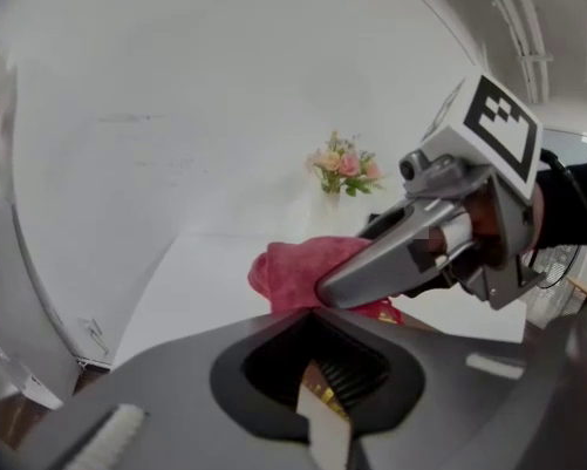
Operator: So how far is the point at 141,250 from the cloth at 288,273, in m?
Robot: The Euclidean distance from the point at 141,250 to the cloth at 288,273 measures 0.528 meters.
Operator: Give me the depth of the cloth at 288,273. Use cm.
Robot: The z-distance from the camera to the cloth at 288,273 is 11.7 centimeters.
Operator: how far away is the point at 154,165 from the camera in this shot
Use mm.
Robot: The depth of the point at 154,165 is 366 millimeters.
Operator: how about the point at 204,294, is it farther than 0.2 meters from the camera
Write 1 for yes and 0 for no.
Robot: 1
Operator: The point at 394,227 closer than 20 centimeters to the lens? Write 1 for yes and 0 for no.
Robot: 1
